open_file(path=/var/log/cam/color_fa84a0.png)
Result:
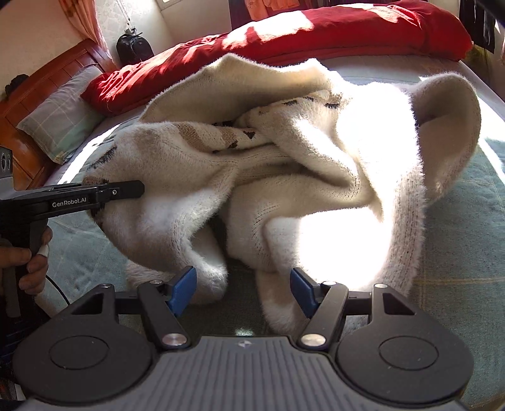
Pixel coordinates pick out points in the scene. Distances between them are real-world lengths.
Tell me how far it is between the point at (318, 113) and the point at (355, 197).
Best guess: 10.0 cm.
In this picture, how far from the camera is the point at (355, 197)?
Estimated at 20.5 cm.
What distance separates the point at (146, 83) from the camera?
About 81.8 cm from the camera.
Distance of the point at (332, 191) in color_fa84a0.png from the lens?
Looks like 22.0 cm.
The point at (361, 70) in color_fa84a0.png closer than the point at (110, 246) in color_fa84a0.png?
No
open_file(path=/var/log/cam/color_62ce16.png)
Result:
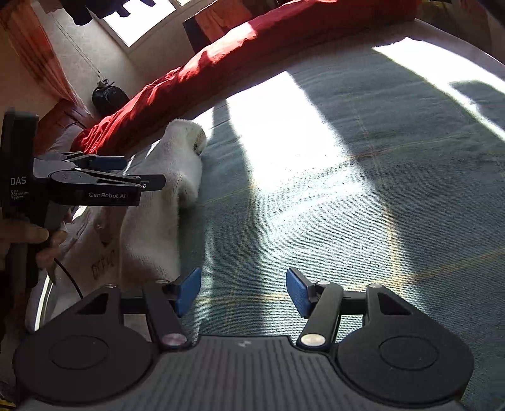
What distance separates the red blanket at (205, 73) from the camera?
I'd estimate 66.4 cm.
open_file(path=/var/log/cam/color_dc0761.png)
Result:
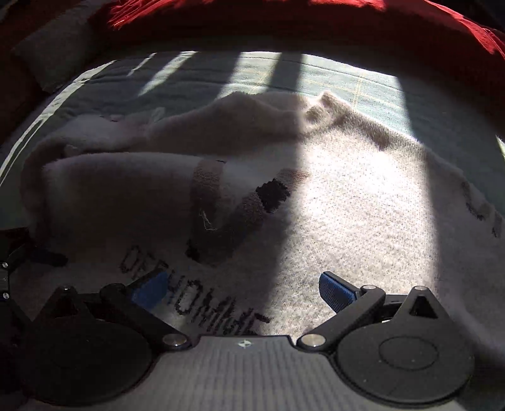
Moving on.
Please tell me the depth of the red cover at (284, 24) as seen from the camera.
I'd say 42.8 cm.
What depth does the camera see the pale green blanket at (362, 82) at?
30.7 cm.
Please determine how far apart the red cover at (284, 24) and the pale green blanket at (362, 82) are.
Looks like 29.1 cm.
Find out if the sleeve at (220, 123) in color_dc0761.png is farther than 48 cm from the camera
No
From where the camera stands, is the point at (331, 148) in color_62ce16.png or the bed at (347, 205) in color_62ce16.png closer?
It's the bed at (347, 205) in color_62ce16.png.
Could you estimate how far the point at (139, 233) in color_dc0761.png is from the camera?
22.0 cm from the camera.
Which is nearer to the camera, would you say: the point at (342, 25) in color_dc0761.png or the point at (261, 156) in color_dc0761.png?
The point at (261, 156) in color_dc0761.png is in front.
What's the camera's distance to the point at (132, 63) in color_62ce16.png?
Around 202.0 cm.
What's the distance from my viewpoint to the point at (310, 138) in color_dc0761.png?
Close to 24.9 cm.
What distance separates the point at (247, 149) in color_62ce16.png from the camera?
37.8 cm from the camera.
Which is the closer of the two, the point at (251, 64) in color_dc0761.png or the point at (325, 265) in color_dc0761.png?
The point at (325, 265) in color_dc0761.png is closer.
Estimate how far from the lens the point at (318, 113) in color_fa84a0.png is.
Depth: 23.0 cm.
